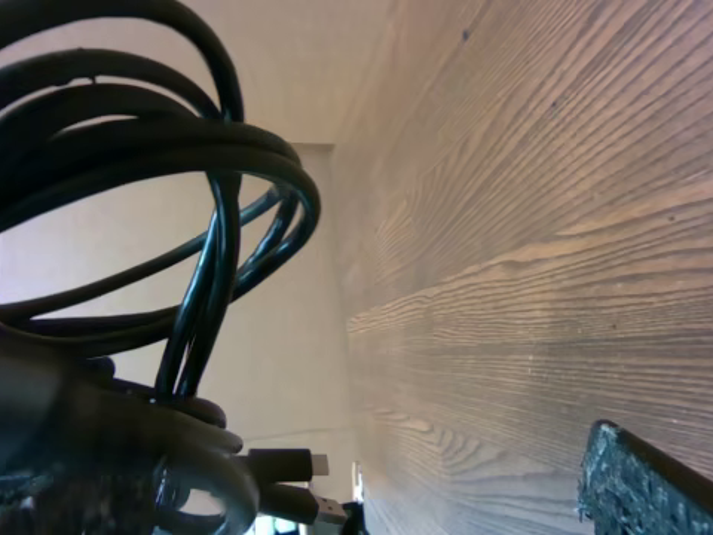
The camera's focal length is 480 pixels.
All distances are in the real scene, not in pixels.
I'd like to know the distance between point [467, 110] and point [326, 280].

~26.9 inches

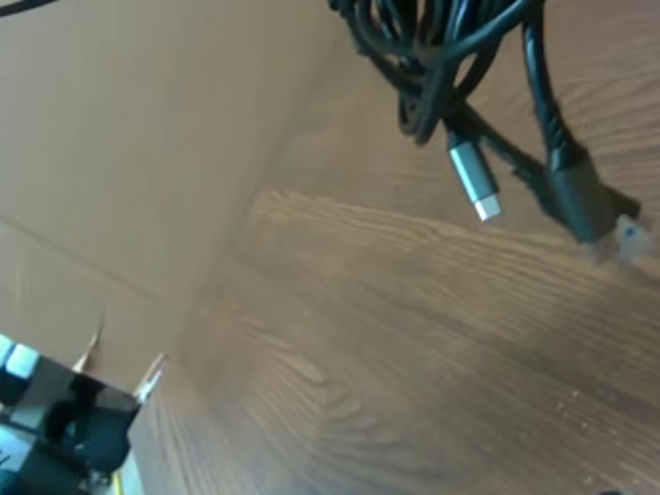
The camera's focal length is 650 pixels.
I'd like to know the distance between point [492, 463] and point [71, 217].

~27.9 inches

